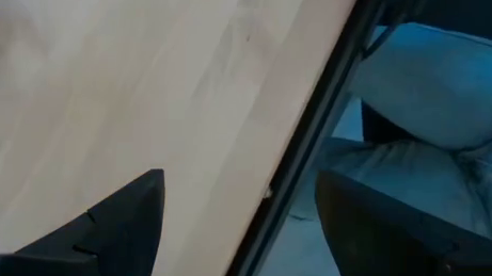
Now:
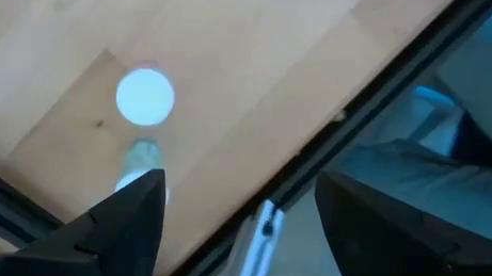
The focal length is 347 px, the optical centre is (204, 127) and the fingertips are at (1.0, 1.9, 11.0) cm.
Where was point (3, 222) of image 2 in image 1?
out of view
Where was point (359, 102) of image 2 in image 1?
[279, 177]
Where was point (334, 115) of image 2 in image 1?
[264, 192]
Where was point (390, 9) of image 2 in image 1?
[278, 100]
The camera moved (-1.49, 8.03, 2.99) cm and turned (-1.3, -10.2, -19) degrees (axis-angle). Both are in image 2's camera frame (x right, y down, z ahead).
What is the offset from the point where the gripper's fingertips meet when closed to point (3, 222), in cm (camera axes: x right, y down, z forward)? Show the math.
Match in image 1: out of view, so can't triangulate
Depth by eye ≈ 21.1 cm
Right of the camera ≈ -12.4 cm
Down from the camera ≈ 5.9 cm
From the fingertips = (right, down, depth) − fingertips = (-12.4, 5.9, 21.1) − (1.0, 1.9, 11.0) = (-13.4, 4.0, 10.1) cm
Would the fingertips close on that exact spot? no
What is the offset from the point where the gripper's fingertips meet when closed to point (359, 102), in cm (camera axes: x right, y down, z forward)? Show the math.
Match in image 1: (279, 177)
Lens distortion: small
Corrected for the turn = (279, 177) rotated by (1.3, 10.2, 19) degrees = (325, 205)
Disparity in y = 205 − 102 = 103 px
Pixels from centre = 205 − 127 = 78 px
Depth = (focal length × move down − pixels from centre × move ahead) / disparity = (347 × 8.03 − 78 × 2.99) / 103 = (2786.41 − 233.22) / 103 = 2553.19 / 103 = 24.8 cm
Right of the camera = (x − centre x) × depth / focal length = (359 − 204) × 24.8 / 347 = 11.1 cm
Down from the camera = (y − centre y) × depth / focal length = (102 − 127) × 24.8 / 347 = -1.8 cm
From the fingertips = (right, down, depth) − fingertips = (11.1, -1.8, 24.8) − (1.0, 1.9, 11.0) = (10.1, -3.7, 13.8) cm
Would the fingertips close on that exact spot? no
